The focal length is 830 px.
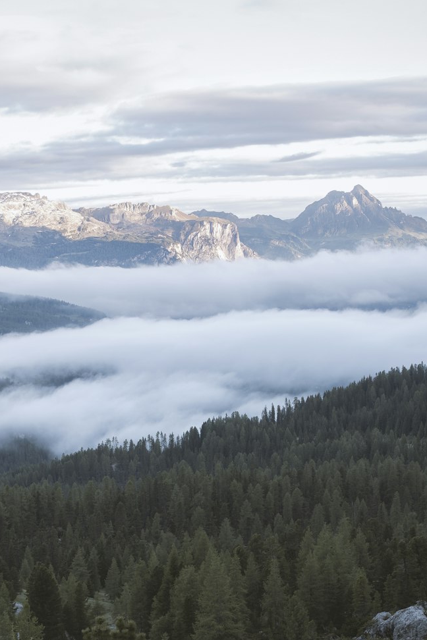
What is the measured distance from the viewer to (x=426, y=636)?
73.4 metres

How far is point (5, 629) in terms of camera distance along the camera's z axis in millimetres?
69473

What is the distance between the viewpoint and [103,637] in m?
32.9

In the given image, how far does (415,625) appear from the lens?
74690 mm
